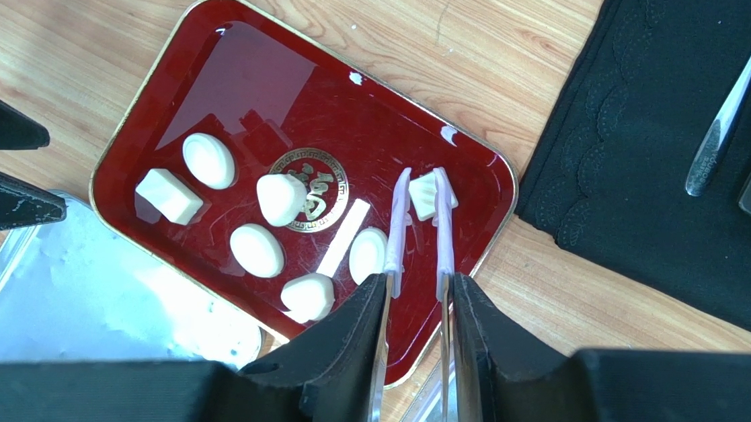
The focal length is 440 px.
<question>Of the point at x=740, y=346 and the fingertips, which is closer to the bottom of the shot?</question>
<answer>The point at x=740, y=346.</answer>
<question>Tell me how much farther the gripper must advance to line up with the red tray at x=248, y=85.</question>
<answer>~17.6 cm.</answer>
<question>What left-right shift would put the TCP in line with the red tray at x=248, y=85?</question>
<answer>11.2 cm left.</answer>
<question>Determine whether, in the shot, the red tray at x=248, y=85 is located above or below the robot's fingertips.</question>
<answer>Above.</answer>
